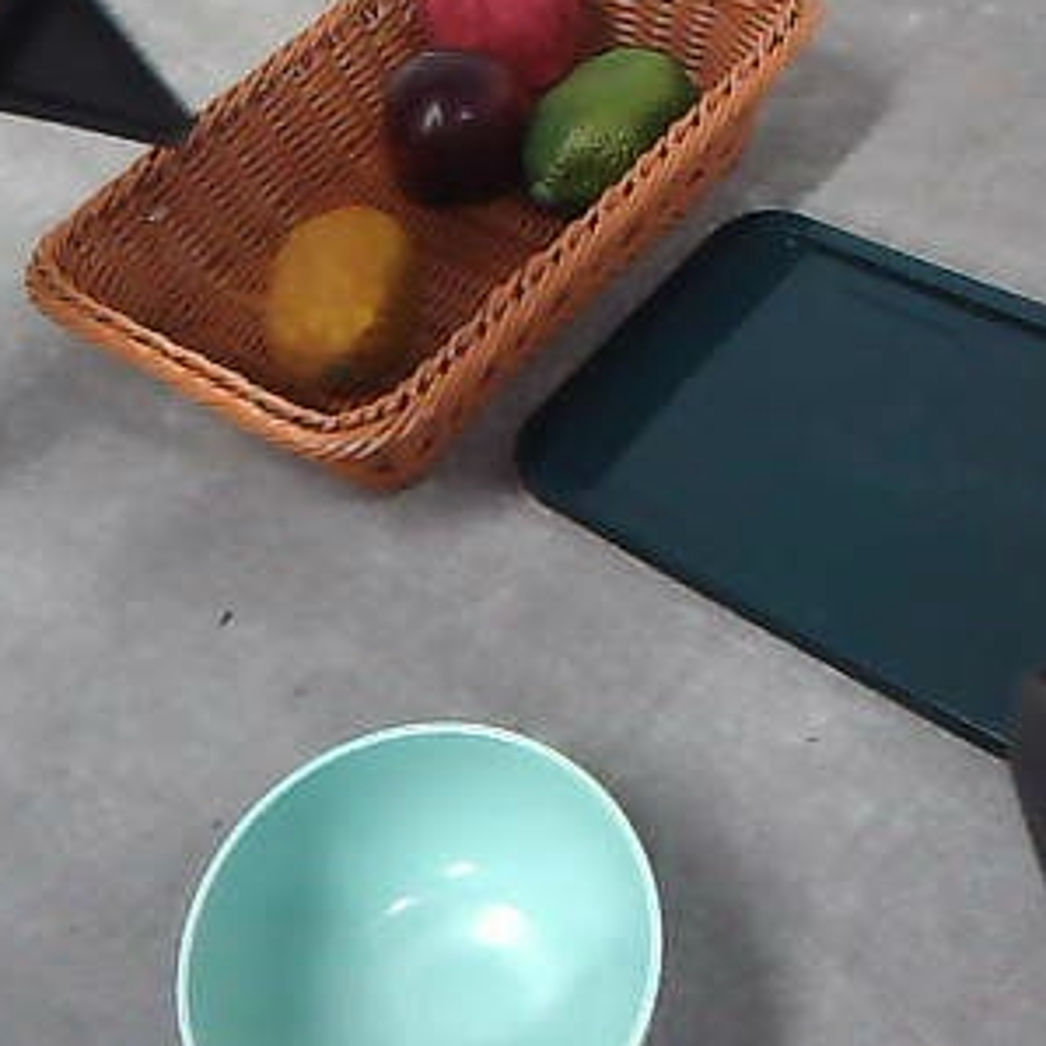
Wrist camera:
The orange fruit at 337,299 and the green fruit at 610,124 are 12.7 cm apart.
The dark teal flat plate at 1002,491 and the brown wicker basket at 236,232 are 31.5 cm apart.
Comparing the brown wicker basket at 236,232 and the orange fruit at 337,299, the more distant object is the brown wicker basket.
Of the green fruit at 610,124 and the dark teal flat plate at 1002,491, the camera is closer to the dark teal flat plate.
The width of the dark purple fruit at 456,124 is 5.5 cm.
